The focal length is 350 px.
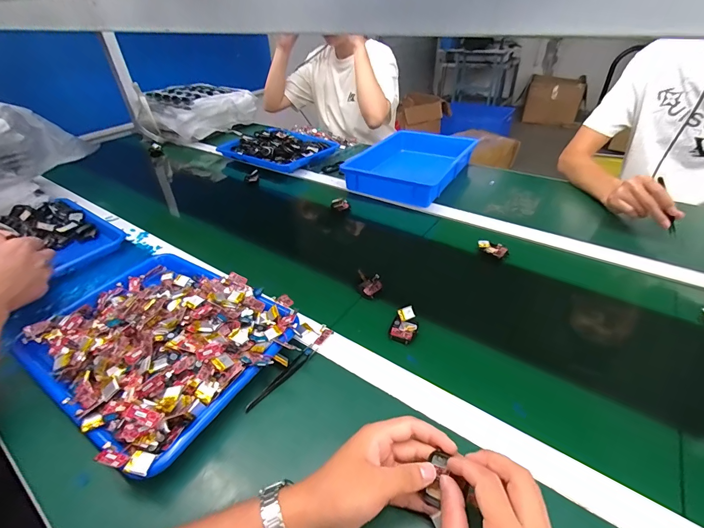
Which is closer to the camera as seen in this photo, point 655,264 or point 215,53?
point 655,264

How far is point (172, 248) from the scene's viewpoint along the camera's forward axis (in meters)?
0.776

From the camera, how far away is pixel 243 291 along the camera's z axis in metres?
0.510

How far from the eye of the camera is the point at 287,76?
46.94 inches

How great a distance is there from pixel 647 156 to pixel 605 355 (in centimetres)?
59.6

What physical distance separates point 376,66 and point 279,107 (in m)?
0.379

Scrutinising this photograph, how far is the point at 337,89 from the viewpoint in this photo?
46.17 inches

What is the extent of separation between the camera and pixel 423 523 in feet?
1.015

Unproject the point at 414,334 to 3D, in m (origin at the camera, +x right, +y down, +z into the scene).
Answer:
(0.087, 0.099, 0.484)

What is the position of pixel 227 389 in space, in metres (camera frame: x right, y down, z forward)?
(-0.142, 0.143, 0.395)

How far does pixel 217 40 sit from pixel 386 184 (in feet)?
3.761

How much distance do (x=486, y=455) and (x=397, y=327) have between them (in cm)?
22.8

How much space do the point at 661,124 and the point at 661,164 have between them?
9.0 centimetres

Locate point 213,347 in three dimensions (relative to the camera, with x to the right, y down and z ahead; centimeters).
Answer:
(-16.1, 9.8, 40.4)

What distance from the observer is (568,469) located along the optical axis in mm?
383

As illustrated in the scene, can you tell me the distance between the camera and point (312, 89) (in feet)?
4.057

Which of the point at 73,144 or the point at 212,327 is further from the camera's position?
the point at 73,144

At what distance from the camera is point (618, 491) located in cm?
35.6

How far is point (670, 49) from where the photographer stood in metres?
0.740

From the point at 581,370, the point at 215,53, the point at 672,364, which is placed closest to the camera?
the point at 672,364

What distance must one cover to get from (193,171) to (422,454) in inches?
47.22

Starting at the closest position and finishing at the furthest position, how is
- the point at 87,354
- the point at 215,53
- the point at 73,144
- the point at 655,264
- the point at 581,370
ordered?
1. the point at 87,354
2. the point at 655,264
3. the point at 73,144
4. the point at 581,370
5. the point at 215,53

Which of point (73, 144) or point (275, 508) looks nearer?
point (275, 508)
